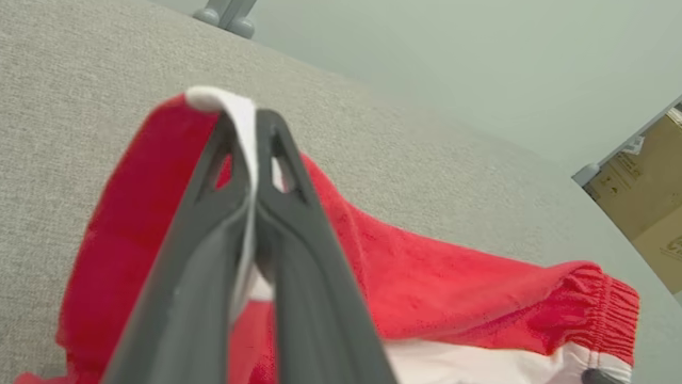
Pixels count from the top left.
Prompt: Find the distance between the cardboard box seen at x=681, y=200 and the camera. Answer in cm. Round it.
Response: About 120 cm.

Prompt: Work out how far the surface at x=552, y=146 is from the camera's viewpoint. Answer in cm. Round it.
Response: About 120 cm.

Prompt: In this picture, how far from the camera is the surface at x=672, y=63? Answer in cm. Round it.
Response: About 111 cm.

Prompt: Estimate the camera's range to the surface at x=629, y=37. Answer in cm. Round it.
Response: About 102 cm.

